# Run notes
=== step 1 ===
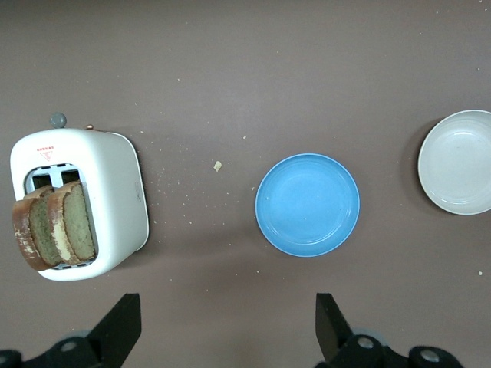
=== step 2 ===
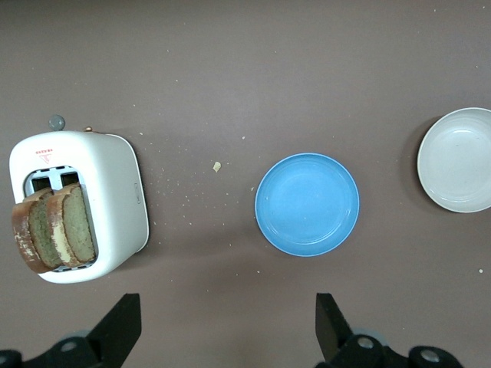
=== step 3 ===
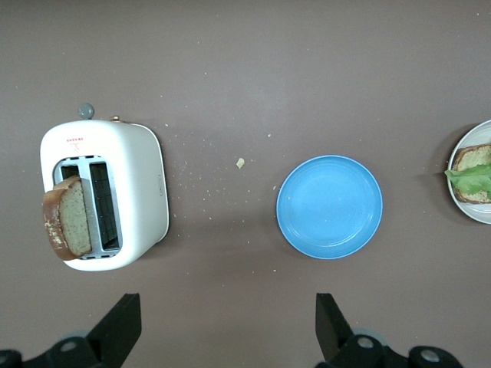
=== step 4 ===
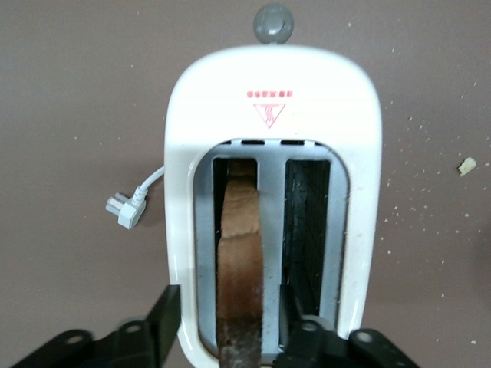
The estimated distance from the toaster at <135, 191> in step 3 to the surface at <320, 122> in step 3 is 35.0 cm.
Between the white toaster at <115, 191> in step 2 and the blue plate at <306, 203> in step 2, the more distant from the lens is the blue plate.
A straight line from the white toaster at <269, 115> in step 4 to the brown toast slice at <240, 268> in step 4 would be 8.1 cm long.
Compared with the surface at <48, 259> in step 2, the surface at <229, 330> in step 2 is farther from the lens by 22.1 cm.
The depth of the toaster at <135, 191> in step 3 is 43.4 cm.
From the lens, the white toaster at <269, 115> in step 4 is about 15.8 cm away.
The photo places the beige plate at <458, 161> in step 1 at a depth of 57.0 cm.
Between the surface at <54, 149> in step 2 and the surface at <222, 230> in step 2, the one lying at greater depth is the surface at <222, 230> in step 2.
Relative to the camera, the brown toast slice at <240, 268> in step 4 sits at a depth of 12.4 cm.
